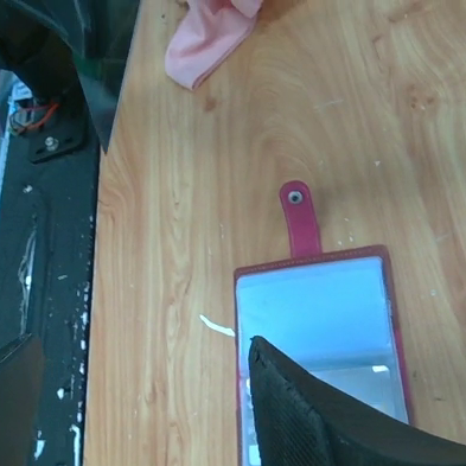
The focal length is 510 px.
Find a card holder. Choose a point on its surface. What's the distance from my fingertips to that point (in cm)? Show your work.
Where the fingertips would meet: pixel (139, 349), depth ≈ 14.9 cm
Card holder: pixel (317, 297), depth ≈ 32.9 cm
Ahead = object depth − fingertip depth = 32.9 − 14.9 = 18.0 cm
Right of the fingertips ≈ 10.7 cm
Down from the fingertips ≈ -1.0 cm
Distance = √(ahead² + right² + down²) = √(18.0² + 10.7² + (-1.0)²) = 21.0 cm
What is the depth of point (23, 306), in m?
0.455
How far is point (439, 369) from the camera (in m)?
0.291
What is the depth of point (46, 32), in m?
0.492
